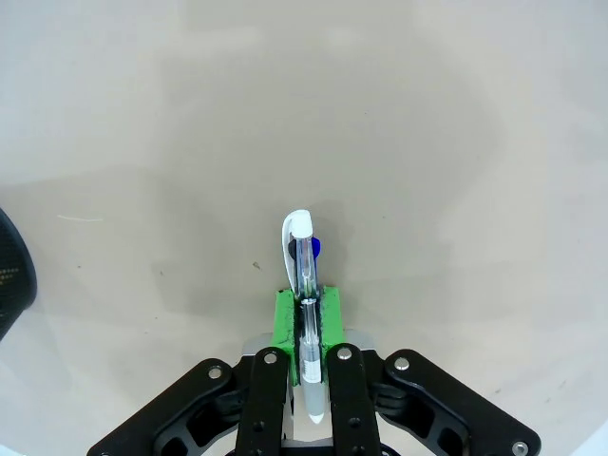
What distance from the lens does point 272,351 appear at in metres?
0.105

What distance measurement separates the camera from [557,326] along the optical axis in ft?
0.566

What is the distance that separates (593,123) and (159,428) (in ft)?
0.668

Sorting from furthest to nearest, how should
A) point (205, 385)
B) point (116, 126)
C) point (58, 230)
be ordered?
point (58, 230) > point (116, 126) > point (205, 385)

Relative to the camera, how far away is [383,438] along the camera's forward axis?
216 mm

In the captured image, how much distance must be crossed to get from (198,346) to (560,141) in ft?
0.657

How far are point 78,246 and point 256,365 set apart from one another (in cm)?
10.4

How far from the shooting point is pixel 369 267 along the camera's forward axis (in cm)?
14.5

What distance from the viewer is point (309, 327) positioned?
0.130m

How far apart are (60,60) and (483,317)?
0.231 m

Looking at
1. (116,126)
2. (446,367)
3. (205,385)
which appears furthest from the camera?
(446,367)

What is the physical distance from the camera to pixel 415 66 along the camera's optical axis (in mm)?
106

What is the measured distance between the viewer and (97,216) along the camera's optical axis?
13.0 cm

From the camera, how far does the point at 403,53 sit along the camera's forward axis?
104 millimetres

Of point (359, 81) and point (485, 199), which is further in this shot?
point (485, 199)

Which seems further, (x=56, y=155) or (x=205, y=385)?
(x=56, y=155)

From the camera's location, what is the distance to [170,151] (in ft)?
0.390

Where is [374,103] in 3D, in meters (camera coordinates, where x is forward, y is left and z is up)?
(0.113, -0.024, 0.046)

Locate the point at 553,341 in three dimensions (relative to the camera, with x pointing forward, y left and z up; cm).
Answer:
(18.0, -16.6, -7.1)

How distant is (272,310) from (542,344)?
0.177 m

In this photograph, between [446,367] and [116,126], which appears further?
[446,367]

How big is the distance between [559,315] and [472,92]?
0.152m

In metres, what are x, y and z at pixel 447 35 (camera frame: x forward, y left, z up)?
(0.100, -0.050, 0.070)
